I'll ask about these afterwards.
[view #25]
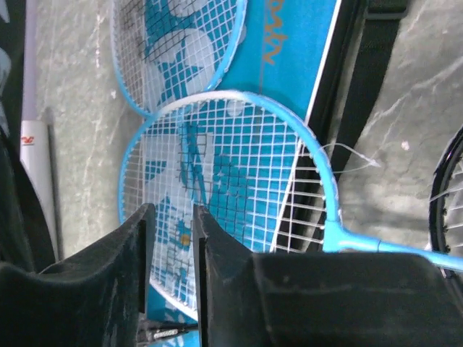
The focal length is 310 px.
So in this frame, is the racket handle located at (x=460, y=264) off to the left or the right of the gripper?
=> Right.
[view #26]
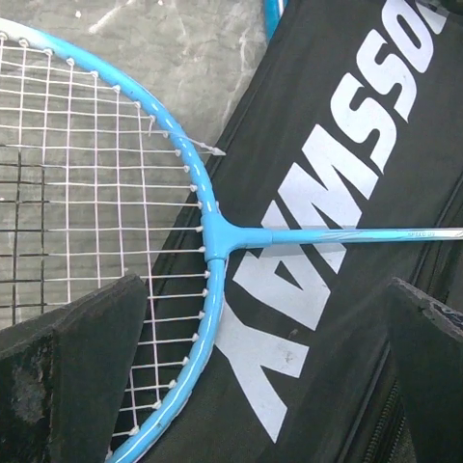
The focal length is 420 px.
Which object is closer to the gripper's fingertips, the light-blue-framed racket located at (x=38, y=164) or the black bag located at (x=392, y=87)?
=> The light-blue-framed racket.
